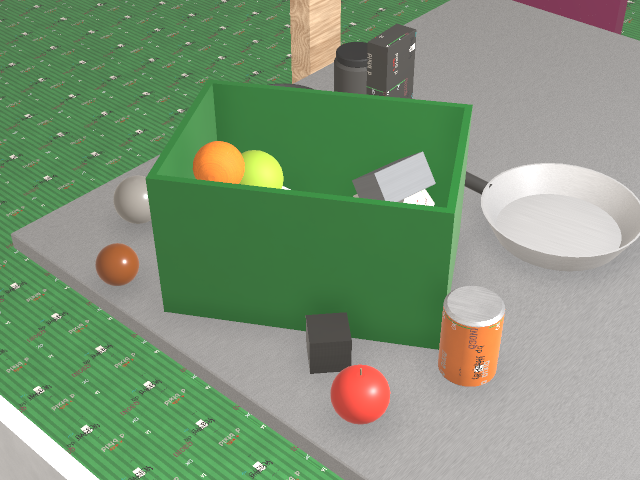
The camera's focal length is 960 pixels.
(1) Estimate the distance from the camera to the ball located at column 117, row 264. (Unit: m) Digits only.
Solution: 1.33
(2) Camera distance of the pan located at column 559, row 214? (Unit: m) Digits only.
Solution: 1.49
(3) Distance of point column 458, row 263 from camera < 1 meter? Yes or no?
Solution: No.
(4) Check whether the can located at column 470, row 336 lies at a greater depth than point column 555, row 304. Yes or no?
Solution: No.
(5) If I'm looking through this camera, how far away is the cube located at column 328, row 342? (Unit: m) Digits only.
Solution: 1.19
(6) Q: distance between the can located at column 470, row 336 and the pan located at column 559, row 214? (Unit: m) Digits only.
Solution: 0.42
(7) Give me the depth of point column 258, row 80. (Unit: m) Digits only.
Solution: 3.43
